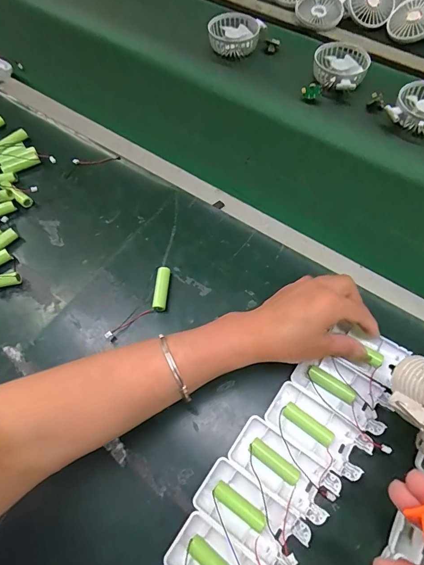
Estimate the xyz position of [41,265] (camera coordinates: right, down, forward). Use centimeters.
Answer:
(-20.6, -2.1, 44.6)

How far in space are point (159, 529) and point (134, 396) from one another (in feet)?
0.42

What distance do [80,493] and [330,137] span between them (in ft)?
1.75

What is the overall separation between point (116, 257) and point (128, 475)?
235 mm

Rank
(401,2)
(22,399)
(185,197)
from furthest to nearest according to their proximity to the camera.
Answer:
(401,2) > (185,197) > (22,399)

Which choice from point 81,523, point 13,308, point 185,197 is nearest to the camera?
point 81,523

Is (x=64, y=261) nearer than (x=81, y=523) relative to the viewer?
No

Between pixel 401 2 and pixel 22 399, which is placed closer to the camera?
pixel 22 399

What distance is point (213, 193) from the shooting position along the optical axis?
1.538 ft

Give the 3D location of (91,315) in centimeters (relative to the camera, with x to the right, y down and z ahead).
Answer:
(-13.2, 3.6, 40.0)

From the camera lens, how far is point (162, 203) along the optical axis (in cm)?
46.7

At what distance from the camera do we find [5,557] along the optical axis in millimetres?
305

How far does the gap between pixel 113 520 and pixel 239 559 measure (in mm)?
112

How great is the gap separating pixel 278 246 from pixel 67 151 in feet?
1.09

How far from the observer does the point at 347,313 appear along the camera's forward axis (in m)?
0.31

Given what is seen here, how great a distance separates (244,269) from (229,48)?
0.45 metres

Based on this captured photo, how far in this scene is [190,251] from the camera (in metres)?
0.43

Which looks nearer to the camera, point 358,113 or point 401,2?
point 358,113

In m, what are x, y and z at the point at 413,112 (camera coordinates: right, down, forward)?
(0.300, -0.254, 0.511)

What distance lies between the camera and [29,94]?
612 mm

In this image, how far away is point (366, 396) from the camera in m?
0.33

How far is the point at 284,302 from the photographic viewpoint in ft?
1.04

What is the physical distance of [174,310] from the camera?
0.40 m
